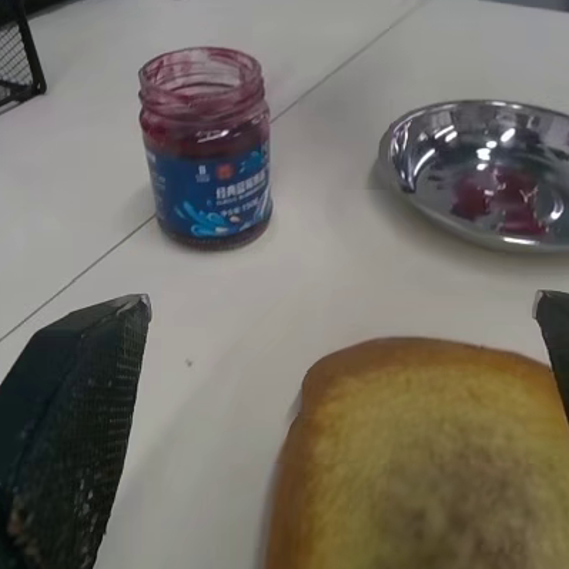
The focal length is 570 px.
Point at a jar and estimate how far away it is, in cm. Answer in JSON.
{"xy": [204, 116], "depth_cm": 22.9}
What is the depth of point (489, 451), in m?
0.171
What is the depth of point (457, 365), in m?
0.196
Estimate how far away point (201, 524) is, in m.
0.175
